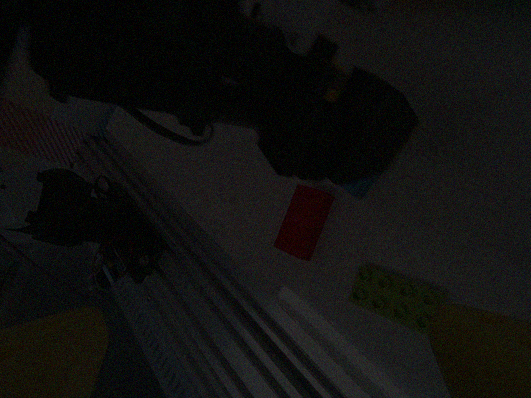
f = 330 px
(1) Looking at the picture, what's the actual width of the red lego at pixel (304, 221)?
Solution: roughly 36 mm
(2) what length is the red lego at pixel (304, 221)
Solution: roughly 63 mm
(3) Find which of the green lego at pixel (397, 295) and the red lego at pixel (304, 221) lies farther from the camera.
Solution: the red lego
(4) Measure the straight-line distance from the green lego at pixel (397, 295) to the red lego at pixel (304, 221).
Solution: roughly 97 mm
